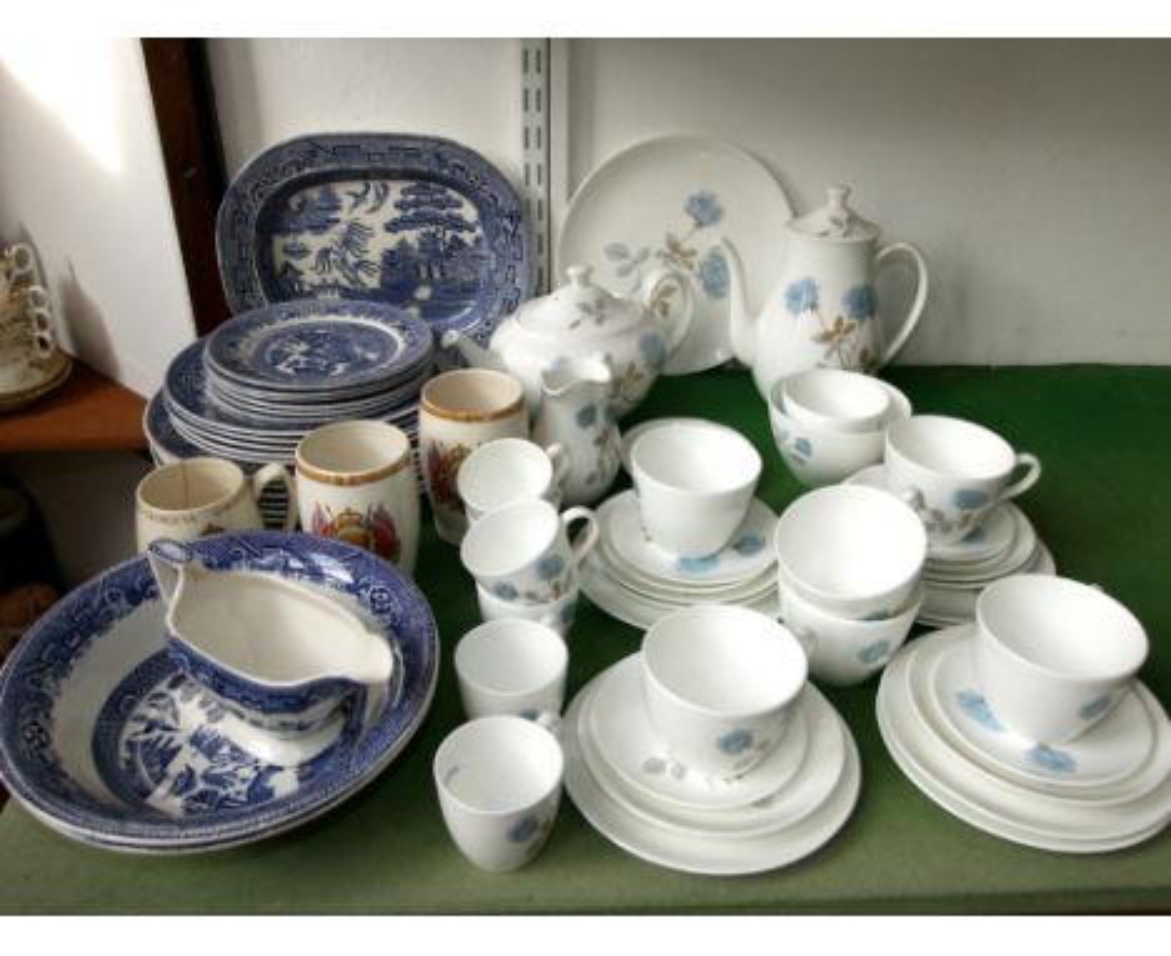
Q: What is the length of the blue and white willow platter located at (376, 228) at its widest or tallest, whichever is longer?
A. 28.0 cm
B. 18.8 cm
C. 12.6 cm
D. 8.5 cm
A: A
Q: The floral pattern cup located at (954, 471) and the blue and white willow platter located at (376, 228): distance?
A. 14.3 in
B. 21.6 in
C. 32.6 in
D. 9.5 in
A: B
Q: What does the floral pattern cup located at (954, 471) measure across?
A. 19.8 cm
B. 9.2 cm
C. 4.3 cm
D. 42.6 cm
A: B
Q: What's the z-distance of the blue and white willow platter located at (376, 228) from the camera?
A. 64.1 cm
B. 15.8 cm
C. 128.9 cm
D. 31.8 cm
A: C
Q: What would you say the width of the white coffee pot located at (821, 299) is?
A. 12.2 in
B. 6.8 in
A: B
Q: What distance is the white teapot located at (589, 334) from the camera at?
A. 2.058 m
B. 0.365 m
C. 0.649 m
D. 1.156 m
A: D
